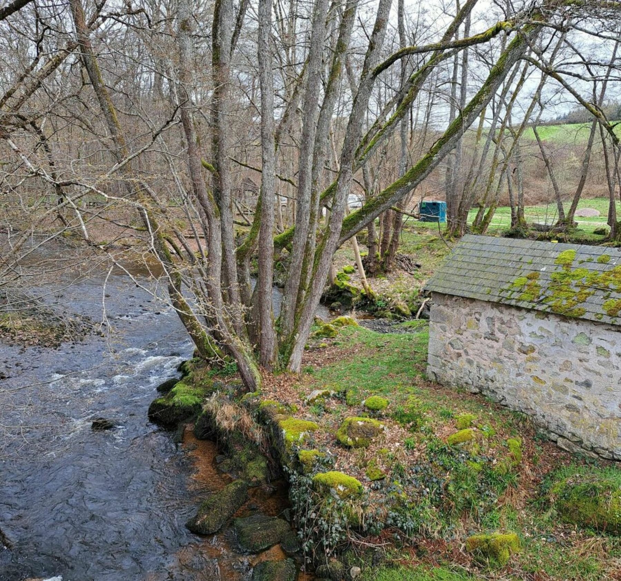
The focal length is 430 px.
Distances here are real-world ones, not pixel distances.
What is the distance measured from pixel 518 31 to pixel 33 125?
7437mm

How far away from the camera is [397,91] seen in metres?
7.78

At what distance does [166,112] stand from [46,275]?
5105mm

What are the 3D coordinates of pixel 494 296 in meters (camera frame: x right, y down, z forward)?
(3.00, 0.10, 7.01)

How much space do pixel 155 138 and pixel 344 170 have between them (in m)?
3.39

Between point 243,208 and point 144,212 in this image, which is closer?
point 144,212

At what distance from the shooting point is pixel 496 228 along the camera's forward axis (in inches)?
828

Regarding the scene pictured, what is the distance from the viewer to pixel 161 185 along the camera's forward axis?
11039 millimetres

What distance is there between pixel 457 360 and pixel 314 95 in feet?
18.5

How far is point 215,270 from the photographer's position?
8367 millimetres

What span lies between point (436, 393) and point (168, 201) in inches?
296

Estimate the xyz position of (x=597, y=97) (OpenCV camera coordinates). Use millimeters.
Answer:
(11676, -7852, 17531)

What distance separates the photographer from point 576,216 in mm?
23656

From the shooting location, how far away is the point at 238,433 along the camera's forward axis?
7.68m

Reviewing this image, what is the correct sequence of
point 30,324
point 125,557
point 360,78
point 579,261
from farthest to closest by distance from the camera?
point 30,324 → point 360,78 → point 579,261 → point 125,557

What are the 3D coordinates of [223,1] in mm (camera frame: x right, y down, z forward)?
(-1583, -5225, 7789)

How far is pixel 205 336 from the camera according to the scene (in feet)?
32.7

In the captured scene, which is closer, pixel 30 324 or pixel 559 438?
pixel 559 438

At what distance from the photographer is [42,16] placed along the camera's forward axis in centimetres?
761

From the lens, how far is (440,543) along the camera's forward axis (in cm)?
518

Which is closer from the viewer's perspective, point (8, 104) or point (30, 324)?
point (8, 104)

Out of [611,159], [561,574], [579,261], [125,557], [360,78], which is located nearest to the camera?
[561,574]

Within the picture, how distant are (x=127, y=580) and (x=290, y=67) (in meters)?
12.5
